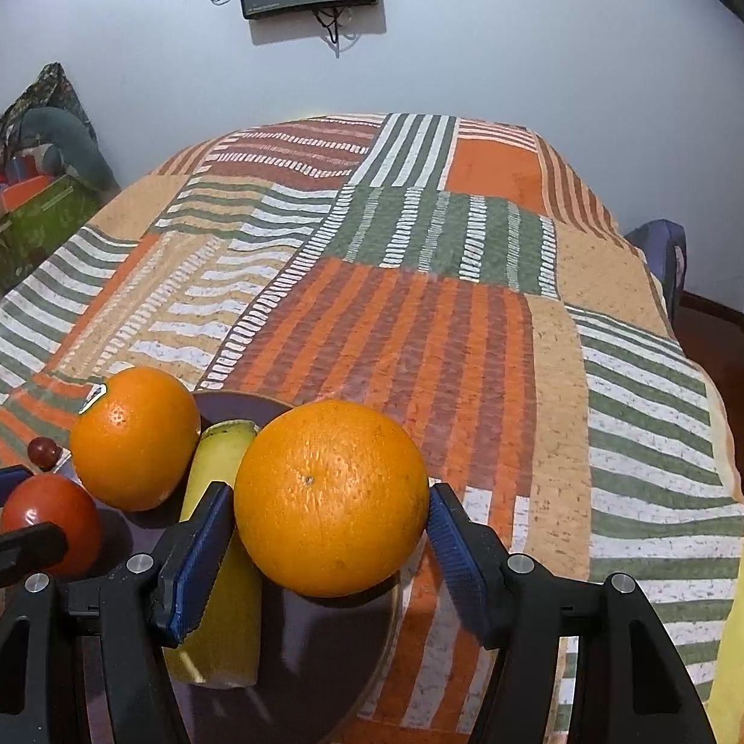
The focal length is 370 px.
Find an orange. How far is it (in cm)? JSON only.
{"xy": [332, 483], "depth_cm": 9.8}
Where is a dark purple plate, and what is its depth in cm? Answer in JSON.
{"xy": [322, 657], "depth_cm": 10.9}
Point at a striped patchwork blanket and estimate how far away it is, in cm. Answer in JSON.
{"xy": [429, 271], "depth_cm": 27.3}
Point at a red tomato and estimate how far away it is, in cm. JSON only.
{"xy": [47, 496], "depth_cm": 12.4}
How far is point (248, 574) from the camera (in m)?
0.12
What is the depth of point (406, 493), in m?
0.10
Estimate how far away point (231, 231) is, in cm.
33.3
